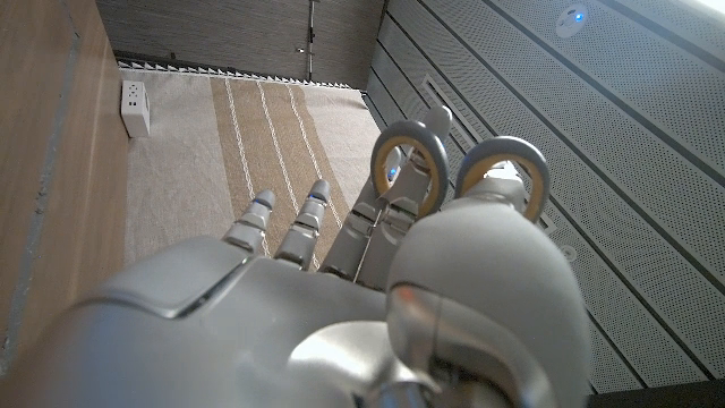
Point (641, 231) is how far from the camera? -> The depth is 0.971 m.
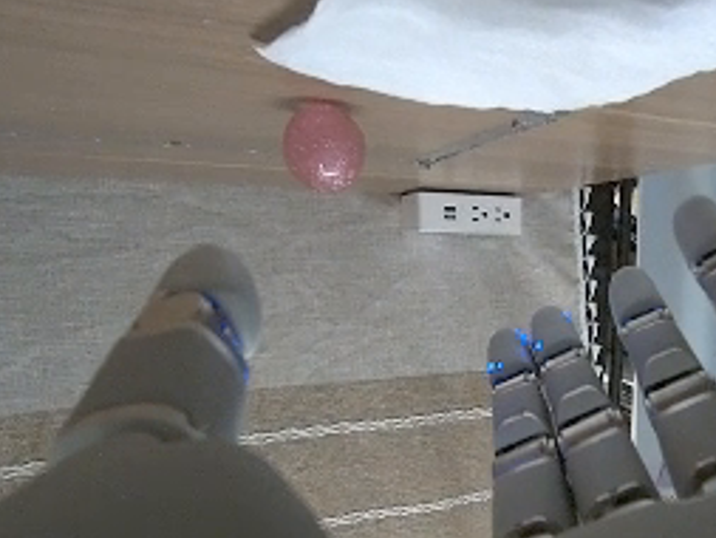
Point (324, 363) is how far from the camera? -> The depth is 0.808 m.
